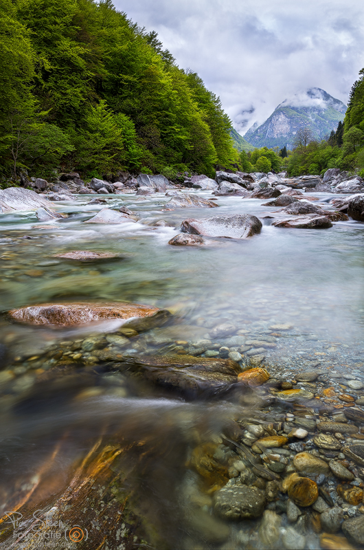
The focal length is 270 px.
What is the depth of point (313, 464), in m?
0.890
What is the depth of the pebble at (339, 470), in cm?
85.5
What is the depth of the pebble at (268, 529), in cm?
73.3
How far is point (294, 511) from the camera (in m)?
0.766
